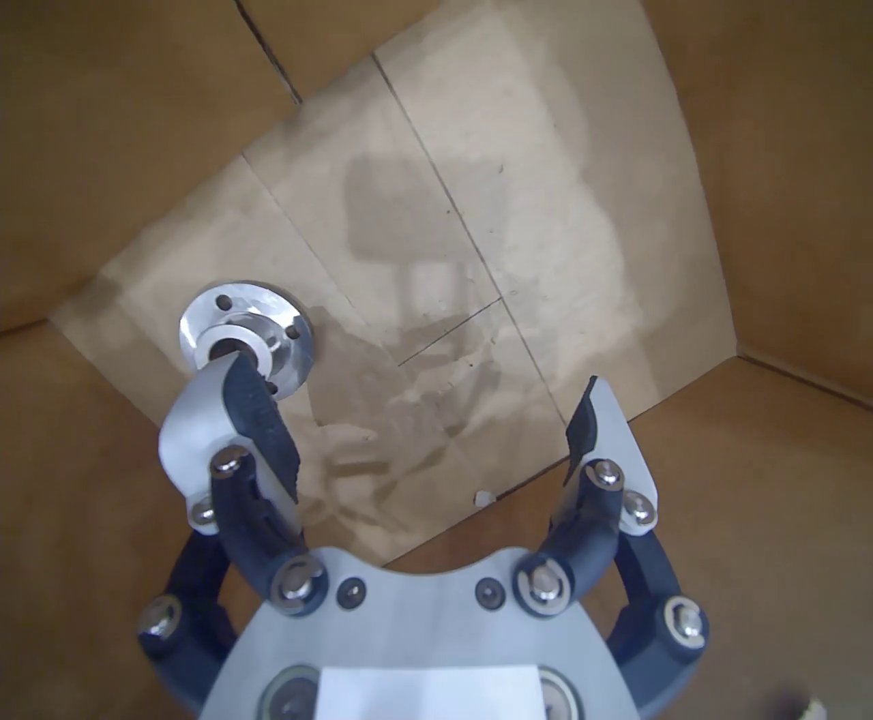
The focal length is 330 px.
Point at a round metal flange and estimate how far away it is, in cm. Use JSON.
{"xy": [245, 328], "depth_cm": 12.6}
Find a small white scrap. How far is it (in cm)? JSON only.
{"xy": [483, 498], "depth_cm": 20.1}
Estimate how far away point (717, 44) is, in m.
0.109
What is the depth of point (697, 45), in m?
0.116
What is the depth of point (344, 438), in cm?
17.4
